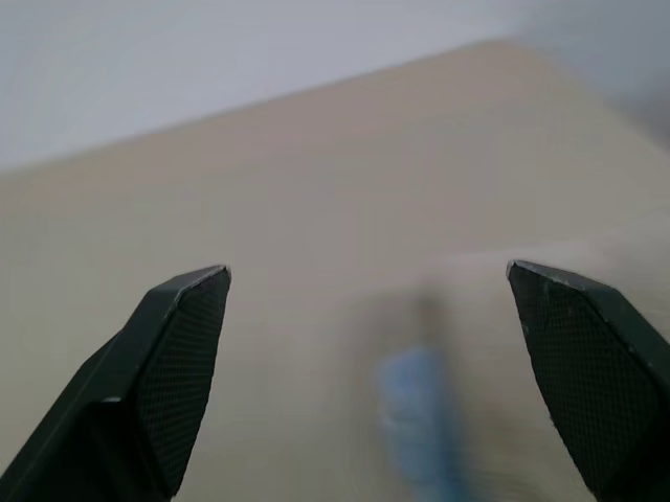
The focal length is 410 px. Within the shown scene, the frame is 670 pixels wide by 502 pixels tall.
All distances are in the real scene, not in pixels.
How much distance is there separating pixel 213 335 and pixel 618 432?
76 mm

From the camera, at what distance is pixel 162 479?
0.07 meters

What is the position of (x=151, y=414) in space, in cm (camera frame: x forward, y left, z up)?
(6.2, 2.7, -2.5)

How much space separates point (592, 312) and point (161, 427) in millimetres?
74

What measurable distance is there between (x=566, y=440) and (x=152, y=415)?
0.244 feet

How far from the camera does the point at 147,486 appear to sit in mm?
64

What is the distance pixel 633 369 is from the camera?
6.1 centimetres

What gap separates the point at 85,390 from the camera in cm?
5.8

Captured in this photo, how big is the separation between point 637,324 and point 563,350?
1.5 cm

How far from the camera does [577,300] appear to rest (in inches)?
2.92

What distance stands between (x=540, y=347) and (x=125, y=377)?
80 mm

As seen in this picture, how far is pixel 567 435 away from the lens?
0.254 feet

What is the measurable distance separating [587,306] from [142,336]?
7.5 centimetres

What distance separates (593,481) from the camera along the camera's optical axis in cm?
7.0

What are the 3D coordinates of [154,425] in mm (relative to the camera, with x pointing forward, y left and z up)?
(62, 27, -27)

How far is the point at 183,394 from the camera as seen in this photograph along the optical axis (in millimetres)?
73

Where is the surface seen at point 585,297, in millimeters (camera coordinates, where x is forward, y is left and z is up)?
(73, -45, -9)

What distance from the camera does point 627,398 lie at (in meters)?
0.06
